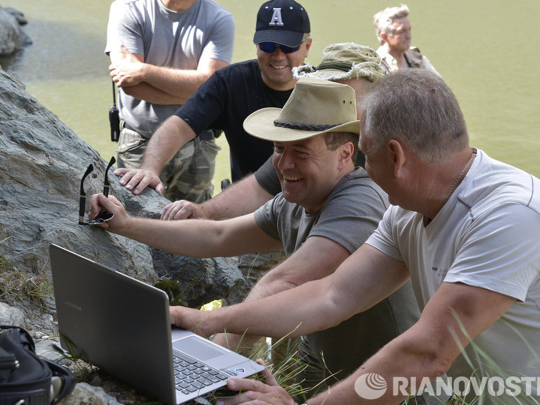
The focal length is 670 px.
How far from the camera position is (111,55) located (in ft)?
13.7

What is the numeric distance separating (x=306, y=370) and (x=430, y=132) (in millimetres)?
1169

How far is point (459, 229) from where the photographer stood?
1737 mm

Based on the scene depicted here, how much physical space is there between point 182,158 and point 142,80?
1.76ft

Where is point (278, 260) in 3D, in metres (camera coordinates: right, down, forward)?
(0.04, 0.30, 3.53)

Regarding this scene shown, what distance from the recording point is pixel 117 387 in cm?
168

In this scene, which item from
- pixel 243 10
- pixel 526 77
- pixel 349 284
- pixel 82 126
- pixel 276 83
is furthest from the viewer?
pixel 243 10

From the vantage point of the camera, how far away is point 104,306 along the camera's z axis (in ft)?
5.07

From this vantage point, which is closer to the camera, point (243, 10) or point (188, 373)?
point (188, 373)

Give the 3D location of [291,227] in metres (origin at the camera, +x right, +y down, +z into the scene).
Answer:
(0.08, 0.10, 2.63)

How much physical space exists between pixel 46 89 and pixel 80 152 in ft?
22.6

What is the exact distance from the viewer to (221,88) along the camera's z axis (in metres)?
3.70

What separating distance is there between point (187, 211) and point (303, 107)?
0.86m

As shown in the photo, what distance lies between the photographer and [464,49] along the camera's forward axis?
11.3 m

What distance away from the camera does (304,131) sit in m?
2.43

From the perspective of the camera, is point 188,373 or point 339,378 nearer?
point 188,373

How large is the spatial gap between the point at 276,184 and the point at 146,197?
0.62 m

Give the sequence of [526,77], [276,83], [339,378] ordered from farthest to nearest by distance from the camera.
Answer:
[526,77]
[276,83]
[339,378]

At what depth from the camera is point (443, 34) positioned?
11910 millimetres

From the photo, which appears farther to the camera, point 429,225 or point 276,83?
point 276,83

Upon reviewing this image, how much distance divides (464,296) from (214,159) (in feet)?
9.92

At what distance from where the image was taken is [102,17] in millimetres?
12709

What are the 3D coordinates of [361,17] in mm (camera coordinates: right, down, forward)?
(1688, -3403, 12424)
